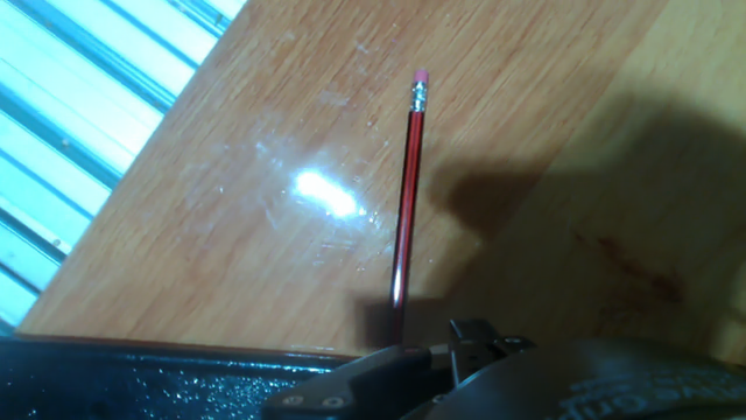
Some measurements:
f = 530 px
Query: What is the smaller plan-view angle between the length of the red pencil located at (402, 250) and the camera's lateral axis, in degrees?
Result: 85°
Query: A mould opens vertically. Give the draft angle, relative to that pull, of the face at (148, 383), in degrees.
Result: 89°
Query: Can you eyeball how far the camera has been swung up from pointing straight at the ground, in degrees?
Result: 2°
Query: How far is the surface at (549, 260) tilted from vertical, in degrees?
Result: 90°
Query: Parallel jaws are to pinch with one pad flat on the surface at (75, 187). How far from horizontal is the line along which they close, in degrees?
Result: 89°
